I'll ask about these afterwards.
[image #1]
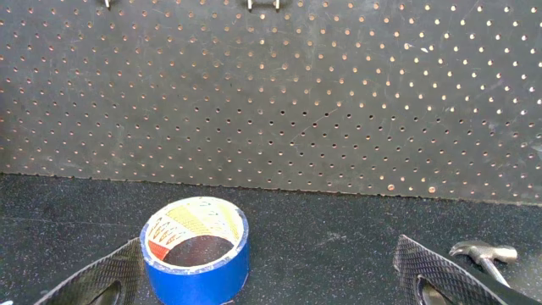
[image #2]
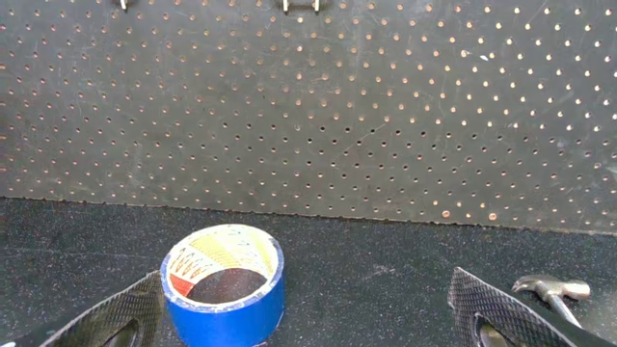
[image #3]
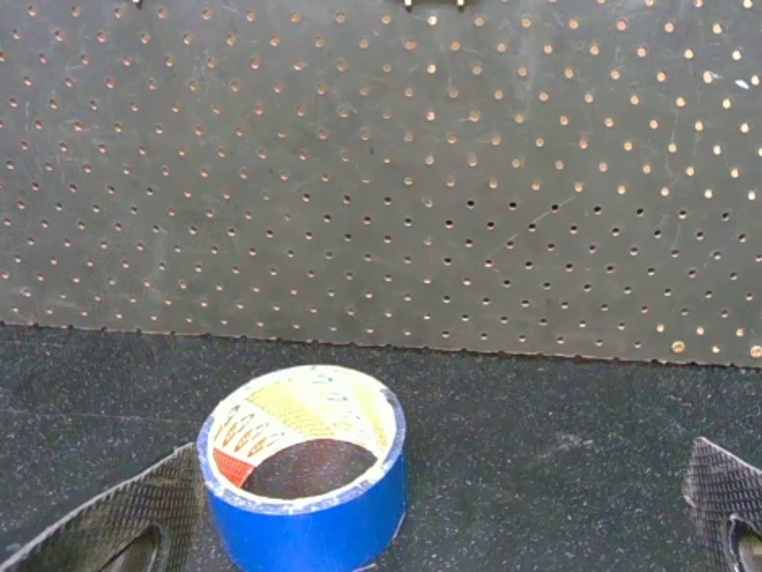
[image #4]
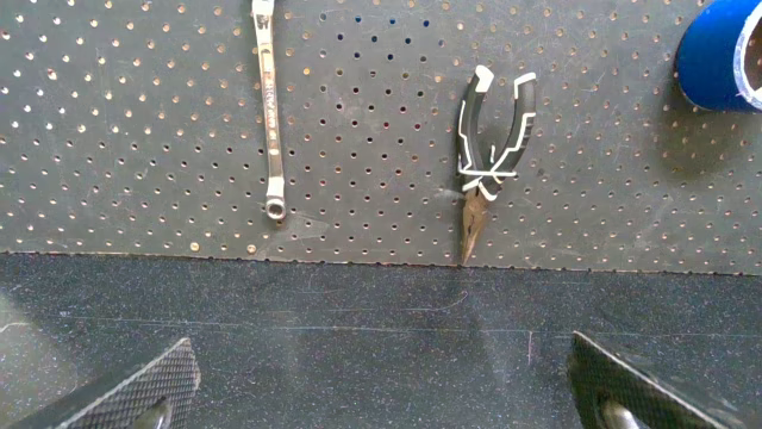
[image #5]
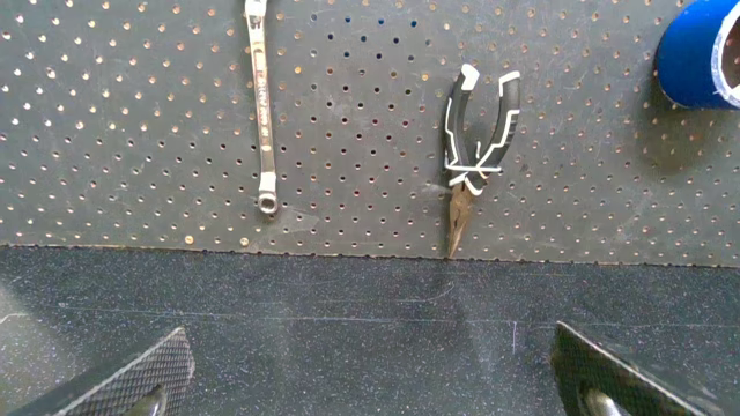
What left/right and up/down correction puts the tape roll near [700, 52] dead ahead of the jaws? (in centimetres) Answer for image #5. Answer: Right by 22.8 cm, up by 5.5 cm
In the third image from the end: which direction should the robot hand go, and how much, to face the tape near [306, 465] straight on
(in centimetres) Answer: Left by 7.7 cm, down by 14.5 cm
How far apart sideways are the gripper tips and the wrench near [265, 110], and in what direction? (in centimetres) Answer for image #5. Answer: Left by 9.3 cm
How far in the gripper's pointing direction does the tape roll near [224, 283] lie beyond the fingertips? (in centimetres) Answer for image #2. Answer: Approx. 12.9 cm
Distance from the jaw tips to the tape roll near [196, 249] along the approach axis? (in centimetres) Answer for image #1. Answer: Approx. 12.8 cm
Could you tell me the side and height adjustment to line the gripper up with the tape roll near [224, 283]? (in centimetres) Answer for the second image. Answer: Left by 7.7 cm, down by 14.5 cm
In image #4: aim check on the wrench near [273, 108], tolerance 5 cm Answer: No
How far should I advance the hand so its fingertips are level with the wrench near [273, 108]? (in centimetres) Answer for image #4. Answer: Approx. 22.8 cm
